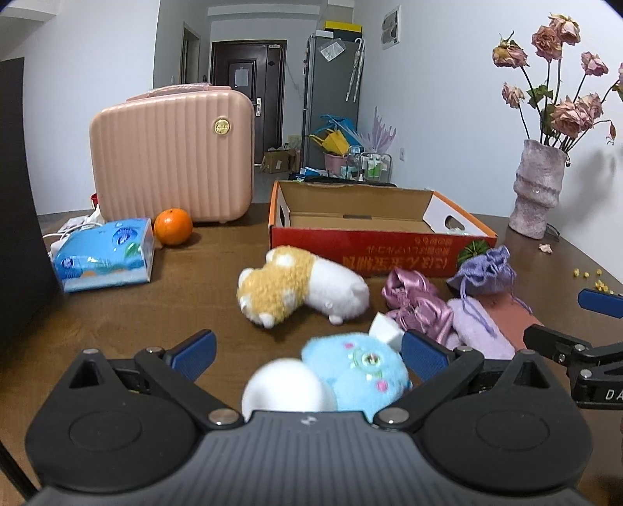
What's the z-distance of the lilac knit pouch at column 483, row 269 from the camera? 25.7 centimetres
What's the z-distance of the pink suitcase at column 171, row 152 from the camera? 41.9 centimetres
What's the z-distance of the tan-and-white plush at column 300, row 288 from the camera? 29.3 centimetres
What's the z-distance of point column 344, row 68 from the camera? 250.9 centimetres
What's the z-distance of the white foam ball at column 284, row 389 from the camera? 17.1 centimetres
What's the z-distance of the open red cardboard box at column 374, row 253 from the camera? 36.1 centimetres
